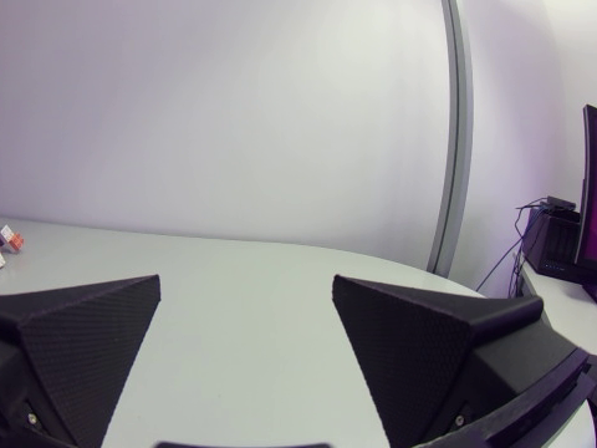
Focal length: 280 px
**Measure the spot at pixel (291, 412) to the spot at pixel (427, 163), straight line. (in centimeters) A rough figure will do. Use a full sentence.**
The segment joining the spot at pixel (291, 412) and the spot at pixel (427, 163) has a length of 85 centimeters.

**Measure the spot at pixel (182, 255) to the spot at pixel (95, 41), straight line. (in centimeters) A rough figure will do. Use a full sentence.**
The segment joining the spot at pixel (182, 255) and the spot at pixel (95, 41) has a length of 70 centimeters.

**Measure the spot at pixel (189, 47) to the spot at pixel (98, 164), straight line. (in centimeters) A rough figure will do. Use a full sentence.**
The segment joining the spot at pixel (189, 47) and the spot at pixel (98, 164) has a length of 43 centimeters.

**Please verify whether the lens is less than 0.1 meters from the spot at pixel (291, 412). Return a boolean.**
False

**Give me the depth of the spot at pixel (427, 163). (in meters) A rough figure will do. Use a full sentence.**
The camera is separated from the spot at pixel (427, 163) by 0.86 meters.

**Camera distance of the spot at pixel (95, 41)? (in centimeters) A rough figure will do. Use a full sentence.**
Looking through the camera, the spot at pixel (95, 41) is about 55 centimeters away.

